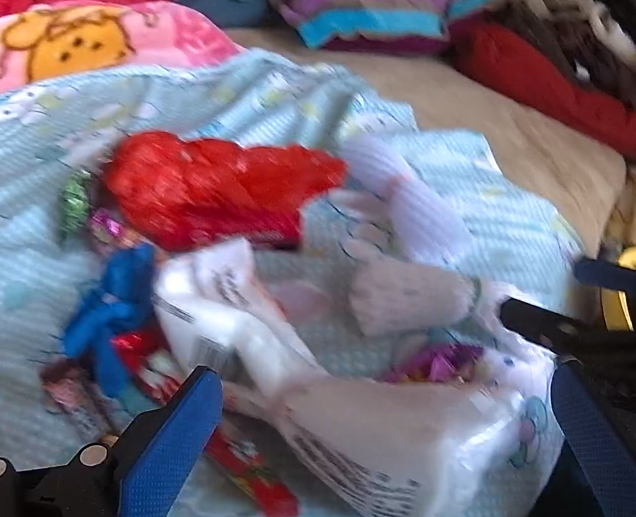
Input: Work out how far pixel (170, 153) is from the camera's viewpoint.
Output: 217 millimetres
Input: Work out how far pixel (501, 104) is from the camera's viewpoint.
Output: 703 millimetres
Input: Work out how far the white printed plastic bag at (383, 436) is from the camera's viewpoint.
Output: 121 millimetres
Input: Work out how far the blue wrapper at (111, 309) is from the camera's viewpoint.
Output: 177 millimetres
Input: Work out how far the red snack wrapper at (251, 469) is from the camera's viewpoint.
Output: 142 millimetres
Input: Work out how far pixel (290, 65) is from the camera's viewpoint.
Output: 557 millimetres
